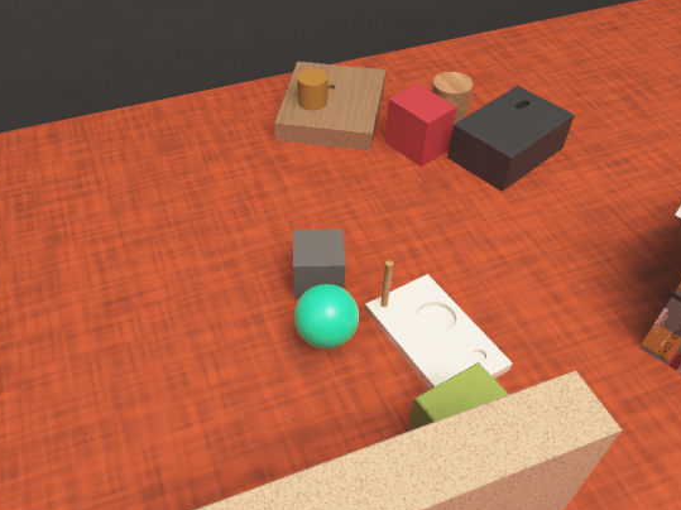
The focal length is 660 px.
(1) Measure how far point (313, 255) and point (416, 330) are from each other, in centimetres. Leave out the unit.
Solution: 9.0
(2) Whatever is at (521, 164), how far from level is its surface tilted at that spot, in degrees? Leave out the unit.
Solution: 90
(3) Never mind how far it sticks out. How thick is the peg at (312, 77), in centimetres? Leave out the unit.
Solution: 2.8
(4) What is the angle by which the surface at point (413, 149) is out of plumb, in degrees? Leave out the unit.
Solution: 0
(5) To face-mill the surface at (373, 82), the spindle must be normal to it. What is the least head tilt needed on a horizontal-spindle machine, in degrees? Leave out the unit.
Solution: 90
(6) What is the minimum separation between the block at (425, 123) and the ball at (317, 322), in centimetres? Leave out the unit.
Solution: 18.5
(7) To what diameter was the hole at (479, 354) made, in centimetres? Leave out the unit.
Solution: 1.0
